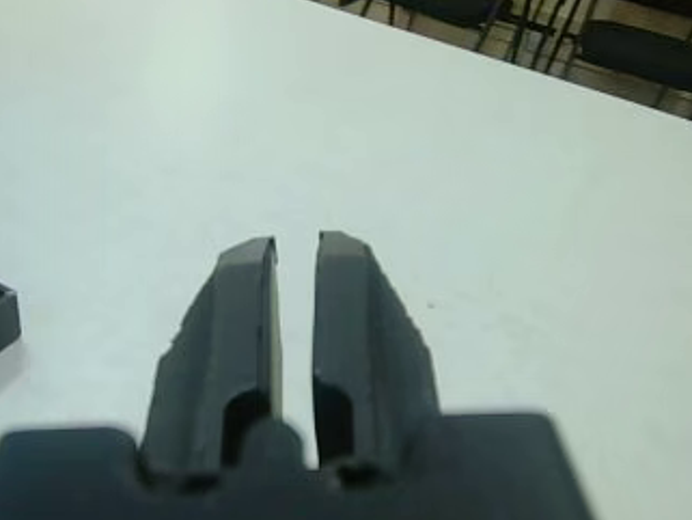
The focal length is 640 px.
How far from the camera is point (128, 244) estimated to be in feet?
0.926

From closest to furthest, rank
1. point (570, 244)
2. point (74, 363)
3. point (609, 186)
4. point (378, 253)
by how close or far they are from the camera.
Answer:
point (74, 363), point (378, 253), point (570, 244), point (609, 186)

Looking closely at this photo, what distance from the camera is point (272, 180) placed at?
1.192ft

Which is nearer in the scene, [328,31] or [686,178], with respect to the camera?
[686,178]

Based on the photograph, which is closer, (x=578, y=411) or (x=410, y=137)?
(x=578, y=411)

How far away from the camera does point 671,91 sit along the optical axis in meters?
2.474

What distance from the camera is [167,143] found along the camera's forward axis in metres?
0.371

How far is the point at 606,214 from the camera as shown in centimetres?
41.9

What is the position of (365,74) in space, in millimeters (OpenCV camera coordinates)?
(16, -160, 559)

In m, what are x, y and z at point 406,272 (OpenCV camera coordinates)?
(0.029, 0.006, 0.312)

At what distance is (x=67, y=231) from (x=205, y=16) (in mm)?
393

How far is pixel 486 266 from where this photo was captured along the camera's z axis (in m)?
0.336

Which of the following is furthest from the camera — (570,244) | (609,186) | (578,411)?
(609,186)

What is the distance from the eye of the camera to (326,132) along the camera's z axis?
0.436 meters

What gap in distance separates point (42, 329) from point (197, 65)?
0.315m

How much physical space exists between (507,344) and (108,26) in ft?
1.408

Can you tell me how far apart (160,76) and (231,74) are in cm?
5.8

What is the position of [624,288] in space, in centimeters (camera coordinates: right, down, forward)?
(14.5, 1.5, 34.9)

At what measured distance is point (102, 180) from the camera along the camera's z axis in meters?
0.323

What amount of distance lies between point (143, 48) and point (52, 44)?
2.64 inches

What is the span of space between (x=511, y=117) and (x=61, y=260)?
395mm

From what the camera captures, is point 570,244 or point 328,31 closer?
point 570,244

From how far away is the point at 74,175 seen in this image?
1.050ft
